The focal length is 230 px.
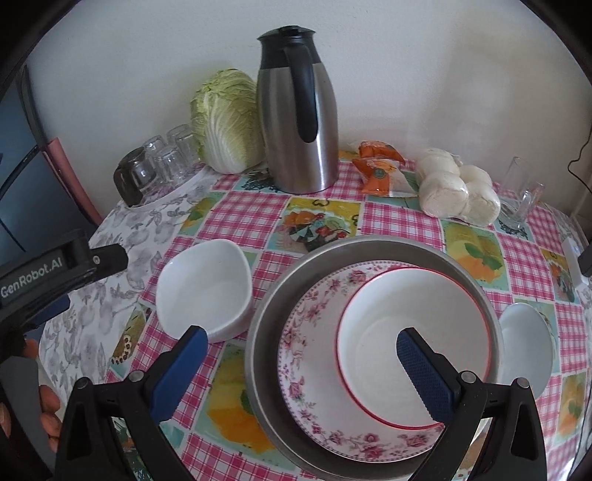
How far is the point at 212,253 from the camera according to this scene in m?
0.250

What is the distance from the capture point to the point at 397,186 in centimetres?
31.9

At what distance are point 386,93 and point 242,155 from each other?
1.042 ft

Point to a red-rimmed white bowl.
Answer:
[425,305]

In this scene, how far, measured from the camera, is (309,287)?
0.689 feet

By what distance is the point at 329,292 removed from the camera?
0.211m

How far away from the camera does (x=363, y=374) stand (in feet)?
0.575

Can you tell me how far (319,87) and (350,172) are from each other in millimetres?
185

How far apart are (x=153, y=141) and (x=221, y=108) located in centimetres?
31.5

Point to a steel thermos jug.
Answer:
(296, 111)

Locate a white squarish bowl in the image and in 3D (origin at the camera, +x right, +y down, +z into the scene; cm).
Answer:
(205, 289), at (-12.2, 3.6, 27.5)

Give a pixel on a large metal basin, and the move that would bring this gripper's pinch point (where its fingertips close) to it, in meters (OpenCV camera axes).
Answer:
(374, 252), offset (0.074, -0.045, 0.094)

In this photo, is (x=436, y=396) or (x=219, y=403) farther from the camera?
(x=219, y=403)

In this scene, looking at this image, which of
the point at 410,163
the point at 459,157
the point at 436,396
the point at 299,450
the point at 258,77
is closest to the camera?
the point at 436,396

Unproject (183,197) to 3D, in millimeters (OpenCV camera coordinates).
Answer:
(-245, -134, 419)

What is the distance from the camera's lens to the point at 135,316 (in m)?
0.264

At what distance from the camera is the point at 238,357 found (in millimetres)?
225

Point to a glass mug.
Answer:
(518,200)

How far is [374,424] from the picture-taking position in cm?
14.3

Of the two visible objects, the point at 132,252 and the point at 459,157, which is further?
the point at 132,252

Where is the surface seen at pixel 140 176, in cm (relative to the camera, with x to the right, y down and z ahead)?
(-38.2, -20.2, 41.7)

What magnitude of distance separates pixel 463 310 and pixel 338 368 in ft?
0.354

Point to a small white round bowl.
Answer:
(525, 344)
